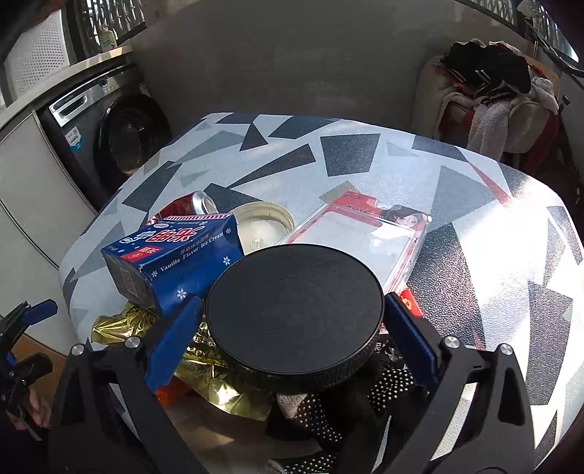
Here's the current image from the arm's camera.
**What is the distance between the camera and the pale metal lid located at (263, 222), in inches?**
approx. 10.0 inches

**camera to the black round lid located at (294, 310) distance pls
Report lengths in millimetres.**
approx. 96 millimetres

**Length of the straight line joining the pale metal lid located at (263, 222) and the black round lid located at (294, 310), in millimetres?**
approx. 167 millimetres

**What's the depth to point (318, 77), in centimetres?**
approx. 85.0 centimetres

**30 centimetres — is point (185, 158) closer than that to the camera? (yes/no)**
no

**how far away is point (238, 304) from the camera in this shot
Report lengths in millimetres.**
approx. 101 millimetres

